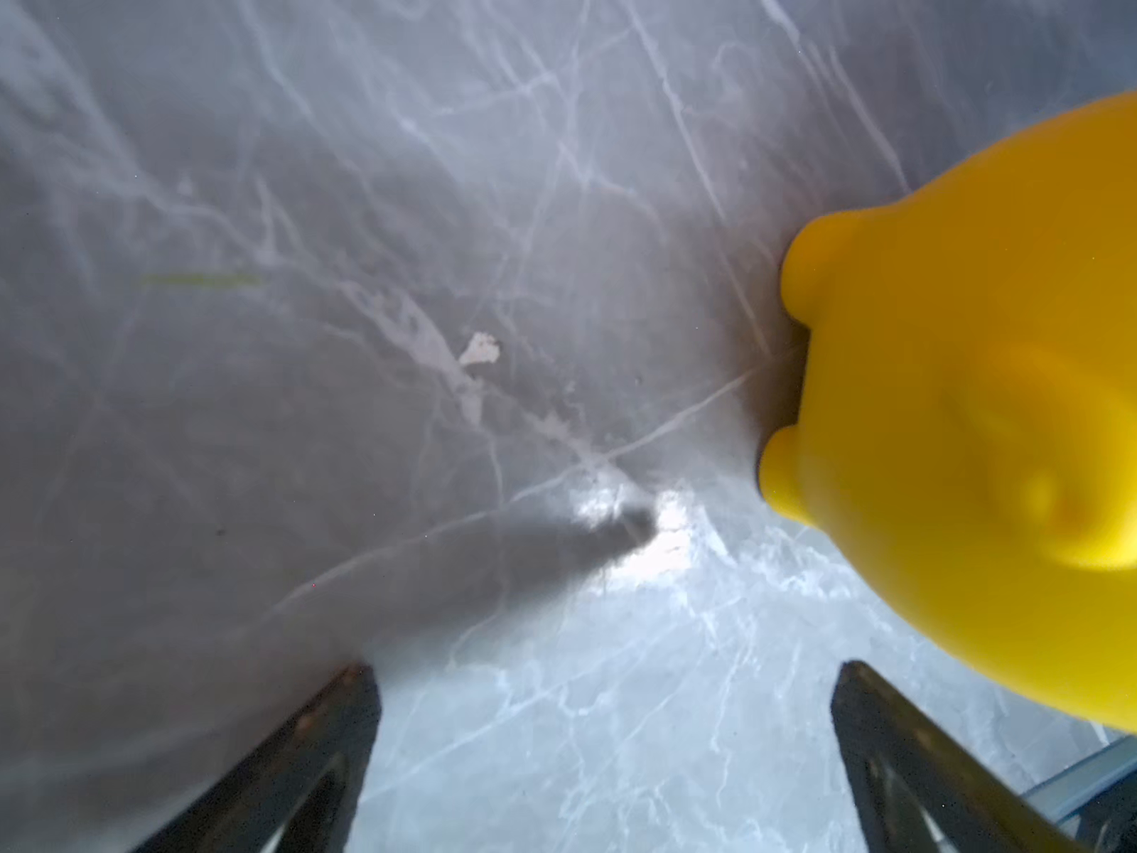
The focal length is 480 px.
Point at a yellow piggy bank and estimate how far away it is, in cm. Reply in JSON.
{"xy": [1095, 463], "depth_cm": 6.1}
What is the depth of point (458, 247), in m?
0.09
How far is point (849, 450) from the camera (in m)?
0.09
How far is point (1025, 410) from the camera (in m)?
0.07
